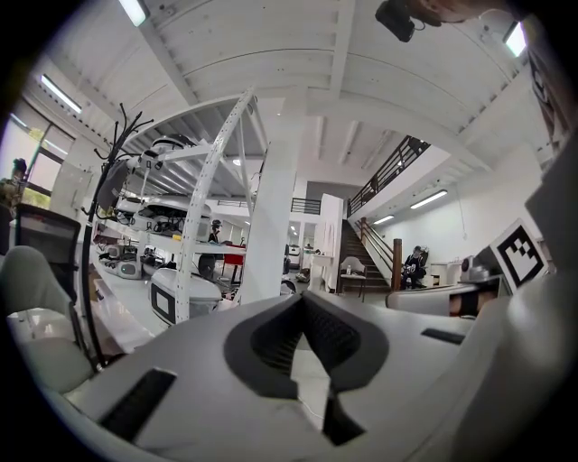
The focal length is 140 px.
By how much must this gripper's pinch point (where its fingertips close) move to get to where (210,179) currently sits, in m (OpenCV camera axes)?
(-0.337, -0.240, 0.346)

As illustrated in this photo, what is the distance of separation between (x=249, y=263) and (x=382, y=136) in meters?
6.068

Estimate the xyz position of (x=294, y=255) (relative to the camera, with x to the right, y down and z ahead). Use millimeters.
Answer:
(-70, 1098, 5194)

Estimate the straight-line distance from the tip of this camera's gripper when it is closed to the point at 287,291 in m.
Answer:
1.199

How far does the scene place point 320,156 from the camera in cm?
610.8

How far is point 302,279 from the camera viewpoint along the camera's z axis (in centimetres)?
308.2

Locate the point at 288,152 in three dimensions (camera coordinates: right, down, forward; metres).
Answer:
(-0.061, -0.557, 0.940)

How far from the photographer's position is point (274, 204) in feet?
2.819

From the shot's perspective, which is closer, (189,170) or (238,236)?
(189,170)

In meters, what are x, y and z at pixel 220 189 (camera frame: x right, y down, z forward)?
(-0.567, -0.282, 0.923)

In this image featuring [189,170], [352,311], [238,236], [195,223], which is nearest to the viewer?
[352,311]

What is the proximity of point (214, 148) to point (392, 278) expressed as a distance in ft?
11.685

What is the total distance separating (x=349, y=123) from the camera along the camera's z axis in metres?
4.054

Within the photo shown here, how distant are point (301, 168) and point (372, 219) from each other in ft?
12.882

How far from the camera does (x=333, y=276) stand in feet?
8.363

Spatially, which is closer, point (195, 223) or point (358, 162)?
point (195, 223)

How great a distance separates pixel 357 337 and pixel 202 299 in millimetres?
727

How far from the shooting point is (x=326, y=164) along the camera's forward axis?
6.082m

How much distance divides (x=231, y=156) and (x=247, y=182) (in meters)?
0.604

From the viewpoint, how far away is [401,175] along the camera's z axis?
263.6cm

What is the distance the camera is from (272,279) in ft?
2.528

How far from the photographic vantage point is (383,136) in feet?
13.303

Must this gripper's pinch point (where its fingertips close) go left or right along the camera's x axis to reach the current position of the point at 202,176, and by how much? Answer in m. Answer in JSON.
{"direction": "left", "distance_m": 0.360}

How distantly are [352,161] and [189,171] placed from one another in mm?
6824

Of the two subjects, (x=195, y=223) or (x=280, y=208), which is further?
(x=280, y=208)

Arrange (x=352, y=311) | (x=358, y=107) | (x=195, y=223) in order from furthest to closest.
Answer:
(x=358, y=107), (x=195, y=223), (x=352, y=311)

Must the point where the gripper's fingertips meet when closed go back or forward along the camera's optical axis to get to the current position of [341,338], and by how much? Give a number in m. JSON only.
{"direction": "back", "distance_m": 0.050}
